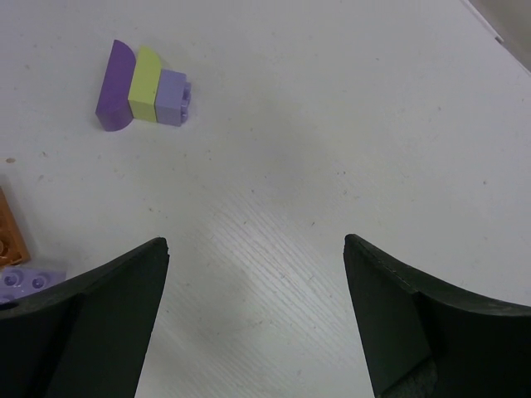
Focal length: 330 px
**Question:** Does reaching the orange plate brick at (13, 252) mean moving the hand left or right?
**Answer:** Left

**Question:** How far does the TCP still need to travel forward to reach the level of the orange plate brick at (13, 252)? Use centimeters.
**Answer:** ~3.5 centimeters

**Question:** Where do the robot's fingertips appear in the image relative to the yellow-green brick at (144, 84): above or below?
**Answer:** Below

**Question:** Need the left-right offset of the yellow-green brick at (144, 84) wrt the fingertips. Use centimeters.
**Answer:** 8.7 centimeters left

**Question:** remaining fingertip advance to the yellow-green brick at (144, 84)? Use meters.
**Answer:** ~0.145 meters

